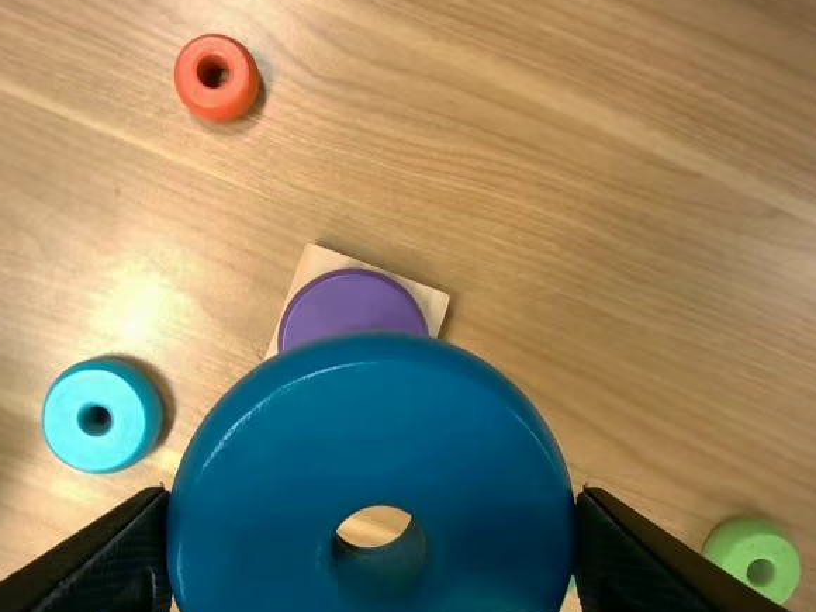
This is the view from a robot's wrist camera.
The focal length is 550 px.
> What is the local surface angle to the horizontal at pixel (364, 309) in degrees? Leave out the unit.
1
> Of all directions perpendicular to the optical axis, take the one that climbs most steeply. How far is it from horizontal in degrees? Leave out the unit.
7
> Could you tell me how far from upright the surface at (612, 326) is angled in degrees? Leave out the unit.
90
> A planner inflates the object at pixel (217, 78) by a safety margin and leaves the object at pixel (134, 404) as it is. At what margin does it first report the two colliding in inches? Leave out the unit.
5.4
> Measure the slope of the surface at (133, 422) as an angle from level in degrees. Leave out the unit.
2
